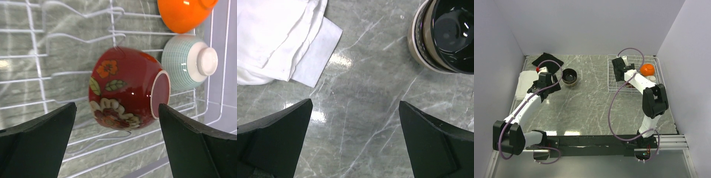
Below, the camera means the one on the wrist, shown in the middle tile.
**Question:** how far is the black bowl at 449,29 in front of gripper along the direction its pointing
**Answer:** 11 cm.

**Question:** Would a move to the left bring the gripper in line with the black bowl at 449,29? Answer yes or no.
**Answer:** No.

